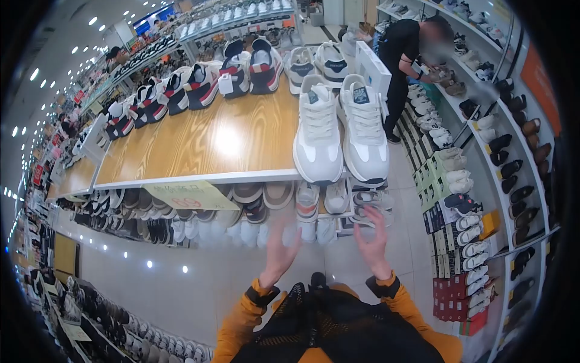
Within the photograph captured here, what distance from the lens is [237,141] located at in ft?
1.526

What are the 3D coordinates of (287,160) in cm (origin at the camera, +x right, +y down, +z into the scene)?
(0.9, -4.4, 42.5)

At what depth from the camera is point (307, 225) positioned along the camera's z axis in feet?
3.260

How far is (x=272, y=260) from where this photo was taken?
40.9cm

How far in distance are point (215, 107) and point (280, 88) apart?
0.725ft

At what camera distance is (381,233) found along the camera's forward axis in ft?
1.185

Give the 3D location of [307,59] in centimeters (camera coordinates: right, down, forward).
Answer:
(7.0, -35.4, 46.5)

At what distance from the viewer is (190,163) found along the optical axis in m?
0.454

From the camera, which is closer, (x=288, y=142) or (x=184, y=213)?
(x=288, y=142)

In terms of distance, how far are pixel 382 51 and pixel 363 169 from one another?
138.4cm

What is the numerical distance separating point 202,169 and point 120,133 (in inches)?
23.68

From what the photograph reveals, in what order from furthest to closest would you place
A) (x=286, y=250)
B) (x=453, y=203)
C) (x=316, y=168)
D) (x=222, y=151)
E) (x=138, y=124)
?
1. (x=453, y=203)
2. (x=138, y=124)
3. (x=222, y=151)
4. (x=286, y=250)
5. (x=316, y=168)

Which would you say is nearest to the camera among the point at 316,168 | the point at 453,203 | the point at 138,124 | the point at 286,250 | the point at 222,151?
the point at 316,168

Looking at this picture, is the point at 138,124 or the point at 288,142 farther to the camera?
the point at 138,124

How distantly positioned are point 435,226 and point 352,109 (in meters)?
1.462

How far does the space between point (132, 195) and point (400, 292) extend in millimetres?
1106

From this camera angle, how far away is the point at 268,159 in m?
0.430

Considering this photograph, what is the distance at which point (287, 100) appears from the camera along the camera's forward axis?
1.681 feet

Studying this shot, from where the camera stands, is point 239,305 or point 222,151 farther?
point 222,151

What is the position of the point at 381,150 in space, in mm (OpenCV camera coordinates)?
(194, -57, 327)

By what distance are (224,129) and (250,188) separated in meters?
0.199

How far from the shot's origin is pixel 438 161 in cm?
111.2

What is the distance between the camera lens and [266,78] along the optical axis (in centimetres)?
50.9
